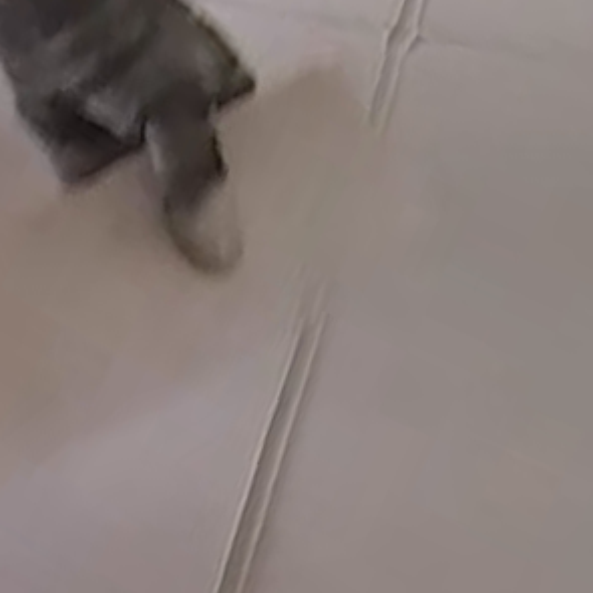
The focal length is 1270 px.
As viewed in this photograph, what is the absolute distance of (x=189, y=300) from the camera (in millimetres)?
415

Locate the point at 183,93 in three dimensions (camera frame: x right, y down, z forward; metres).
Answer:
(-0.035, -0.064, 0.403)

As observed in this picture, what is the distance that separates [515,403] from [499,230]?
0.10 m

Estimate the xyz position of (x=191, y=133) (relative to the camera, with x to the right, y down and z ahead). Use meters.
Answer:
(-0.033, -0.051, 0.404)

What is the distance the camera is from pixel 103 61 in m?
0.40

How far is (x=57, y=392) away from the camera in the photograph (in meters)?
0.40

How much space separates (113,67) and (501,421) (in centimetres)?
29.8

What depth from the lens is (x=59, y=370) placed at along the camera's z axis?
0.40 metres

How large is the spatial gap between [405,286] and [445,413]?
2.60 inches

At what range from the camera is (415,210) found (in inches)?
25.54

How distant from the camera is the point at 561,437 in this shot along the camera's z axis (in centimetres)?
61.4

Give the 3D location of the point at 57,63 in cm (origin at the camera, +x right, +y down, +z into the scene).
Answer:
(-7.5, -7.4, 40.6)

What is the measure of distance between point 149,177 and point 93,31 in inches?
1.94

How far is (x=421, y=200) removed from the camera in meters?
0.66

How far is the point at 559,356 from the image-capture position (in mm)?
632

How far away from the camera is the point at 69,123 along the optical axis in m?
0.43

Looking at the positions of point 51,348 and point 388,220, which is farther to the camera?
point 388,220

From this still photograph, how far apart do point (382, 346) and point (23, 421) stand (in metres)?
0.26

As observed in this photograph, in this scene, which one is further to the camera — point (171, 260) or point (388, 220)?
point (388, 220)

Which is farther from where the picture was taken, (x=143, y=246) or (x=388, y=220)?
(x=388, y=220)
